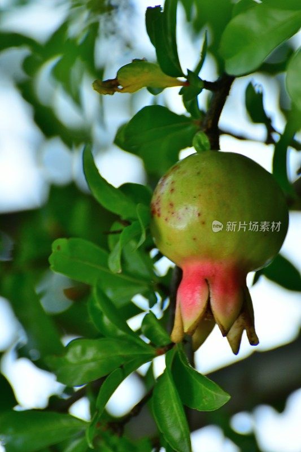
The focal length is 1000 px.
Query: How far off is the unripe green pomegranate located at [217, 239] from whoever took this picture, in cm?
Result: 39.1cm.
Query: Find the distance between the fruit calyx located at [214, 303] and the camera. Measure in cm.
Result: 40.1cm.
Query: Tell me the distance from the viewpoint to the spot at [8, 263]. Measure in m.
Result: 0.555m.
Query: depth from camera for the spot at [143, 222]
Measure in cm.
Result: 41.2cm.
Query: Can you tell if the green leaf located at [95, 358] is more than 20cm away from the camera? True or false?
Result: True.
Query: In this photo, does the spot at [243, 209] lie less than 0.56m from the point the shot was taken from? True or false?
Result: True.
